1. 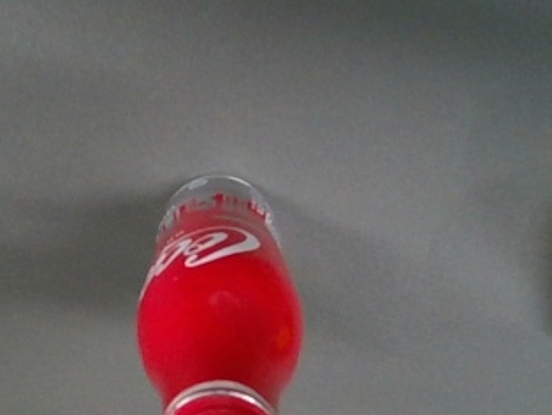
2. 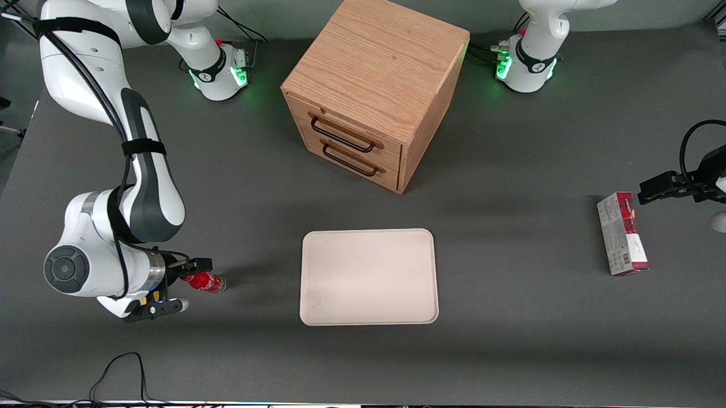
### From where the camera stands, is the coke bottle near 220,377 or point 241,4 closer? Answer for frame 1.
the coke bottle near 220,377

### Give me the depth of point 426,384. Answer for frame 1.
342mm

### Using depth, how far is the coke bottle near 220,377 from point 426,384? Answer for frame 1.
205mm

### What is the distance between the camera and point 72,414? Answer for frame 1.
328mm

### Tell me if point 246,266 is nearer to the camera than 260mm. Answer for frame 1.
yep

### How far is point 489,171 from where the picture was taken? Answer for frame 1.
317mm

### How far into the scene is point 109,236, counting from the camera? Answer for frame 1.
307mm

